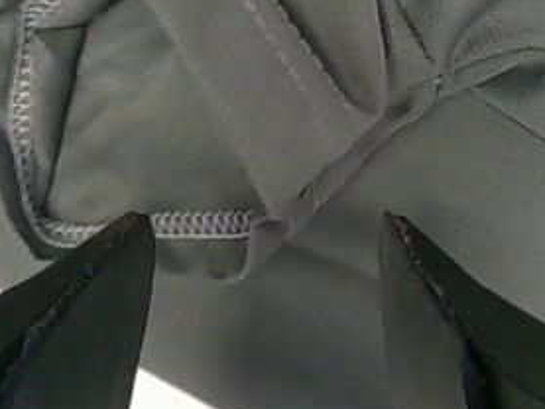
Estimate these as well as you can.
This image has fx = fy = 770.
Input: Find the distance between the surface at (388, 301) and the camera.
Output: About 5.5 inches.
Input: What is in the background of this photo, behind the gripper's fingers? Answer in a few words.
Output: Folded grey cloth
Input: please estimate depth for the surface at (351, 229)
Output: About 7.5 inches.
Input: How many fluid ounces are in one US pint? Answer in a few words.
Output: 16 fluid ounces
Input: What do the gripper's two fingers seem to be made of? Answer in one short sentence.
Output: They seem to be made of dark plastic or rubber, with worn edges.
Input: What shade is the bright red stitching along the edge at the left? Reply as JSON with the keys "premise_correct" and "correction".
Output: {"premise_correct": false, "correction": "The stitching along the edge at the left is pale grey, not bright red."}
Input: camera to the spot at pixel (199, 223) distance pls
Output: About 7.8 inches.
